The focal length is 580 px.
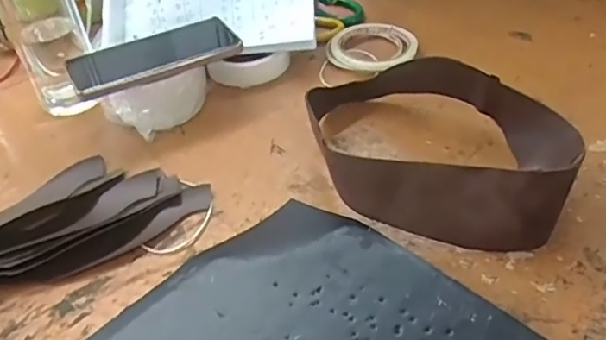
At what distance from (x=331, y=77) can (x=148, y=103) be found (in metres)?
0.190

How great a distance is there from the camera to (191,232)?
18.09 inches

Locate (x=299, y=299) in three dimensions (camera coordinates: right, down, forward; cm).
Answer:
(-0.3, 8.6, 37.9)

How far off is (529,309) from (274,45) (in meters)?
0.356

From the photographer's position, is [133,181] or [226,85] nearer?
[133,181]

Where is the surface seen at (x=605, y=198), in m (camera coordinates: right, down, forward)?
(0.237, 0.023, 0.450)

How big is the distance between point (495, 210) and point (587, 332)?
0.095 metres

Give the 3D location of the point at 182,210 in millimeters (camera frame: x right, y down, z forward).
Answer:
(-101, 34, 484)

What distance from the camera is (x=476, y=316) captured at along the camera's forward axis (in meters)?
0.359

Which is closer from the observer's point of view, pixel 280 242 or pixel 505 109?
pixel 280 242

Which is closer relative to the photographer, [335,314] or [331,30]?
[335,314]

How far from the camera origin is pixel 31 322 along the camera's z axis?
0.407 meters

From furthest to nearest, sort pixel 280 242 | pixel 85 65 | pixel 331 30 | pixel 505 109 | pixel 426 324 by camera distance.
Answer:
pixel 331 30 → pixel 85 65 → pixel 505 109 → pixel 280 242 → pixel 426 324

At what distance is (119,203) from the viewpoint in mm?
487

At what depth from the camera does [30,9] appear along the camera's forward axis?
57.5 cm

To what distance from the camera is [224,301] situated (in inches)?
15.00

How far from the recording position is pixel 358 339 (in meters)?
0.352

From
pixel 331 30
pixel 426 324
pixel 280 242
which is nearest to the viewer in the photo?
pixel 426 324

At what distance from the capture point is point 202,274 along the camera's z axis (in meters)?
0.399

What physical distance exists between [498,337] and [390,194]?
128 millimetres

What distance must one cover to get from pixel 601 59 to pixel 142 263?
1.608 feet

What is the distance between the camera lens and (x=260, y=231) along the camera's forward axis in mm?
448

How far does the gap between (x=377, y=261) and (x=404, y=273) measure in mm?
21
